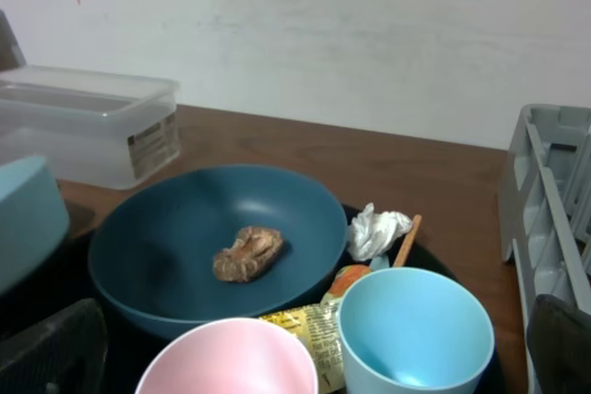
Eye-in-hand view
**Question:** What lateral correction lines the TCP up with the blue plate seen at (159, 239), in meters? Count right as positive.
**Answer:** -0.144

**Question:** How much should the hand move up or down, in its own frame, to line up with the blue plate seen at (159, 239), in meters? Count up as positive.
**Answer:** -0.134

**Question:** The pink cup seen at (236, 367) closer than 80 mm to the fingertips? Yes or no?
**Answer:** no

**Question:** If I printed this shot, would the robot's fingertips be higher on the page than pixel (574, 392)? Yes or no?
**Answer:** yes

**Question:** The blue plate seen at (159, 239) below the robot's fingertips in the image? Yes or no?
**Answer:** no

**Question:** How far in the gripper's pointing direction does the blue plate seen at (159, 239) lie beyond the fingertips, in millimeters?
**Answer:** 248

